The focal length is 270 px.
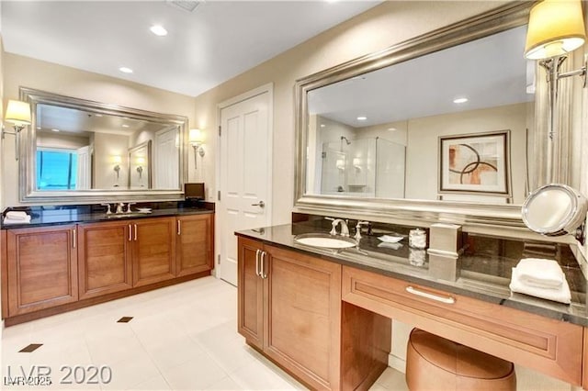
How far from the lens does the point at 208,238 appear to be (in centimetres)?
352

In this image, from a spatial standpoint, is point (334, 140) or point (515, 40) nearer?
point (515, 40)

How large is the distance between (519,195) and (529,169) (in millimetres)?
133

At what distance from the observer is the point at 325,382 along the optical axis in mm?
1478

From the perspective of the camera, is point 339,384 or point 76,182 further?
point 76,182

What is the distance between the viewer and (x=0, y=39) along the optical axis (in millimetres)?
2236

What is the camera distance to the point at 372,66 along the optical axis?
1917 mm

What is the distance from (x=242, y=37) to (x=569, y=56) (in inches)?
83.0

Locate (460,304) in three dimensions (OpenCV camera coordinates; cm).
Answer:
(62, 41, 102)

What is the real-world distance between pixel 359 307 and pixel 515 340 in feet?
2.38

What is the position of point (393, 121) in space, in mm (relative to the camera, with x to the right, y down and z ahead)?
(661, -490, 1814)

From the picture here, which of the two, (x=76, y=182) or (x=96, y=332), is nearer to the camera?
(x=96, y=332)

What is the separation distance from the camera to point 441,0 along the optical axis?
5.27 ft

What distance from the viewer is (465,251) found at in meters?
1.48

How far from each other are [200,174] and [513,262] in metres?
3.45

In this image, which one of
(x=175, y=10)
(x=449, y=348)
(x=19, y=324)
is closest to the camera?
(x=449, y=348)

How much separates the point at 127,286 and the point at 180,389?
5.46ft

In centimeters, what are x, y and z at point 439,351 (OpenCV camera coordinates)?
(71, 76, 134)

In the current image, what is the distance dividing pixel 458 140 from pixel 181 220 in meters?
2.91

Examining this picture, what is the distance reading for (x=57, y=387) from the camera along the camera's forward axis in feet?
5.36

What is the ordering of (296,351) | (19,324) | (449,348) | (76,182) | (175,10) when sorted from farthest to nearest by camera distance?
1. (76,182)
2. (19,324)
3. (175,10)
4. (296,351)
5. (449,348)

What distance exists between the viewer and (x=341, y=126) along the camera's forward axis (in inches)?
84.5

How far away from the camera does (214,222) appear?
3.56 meters
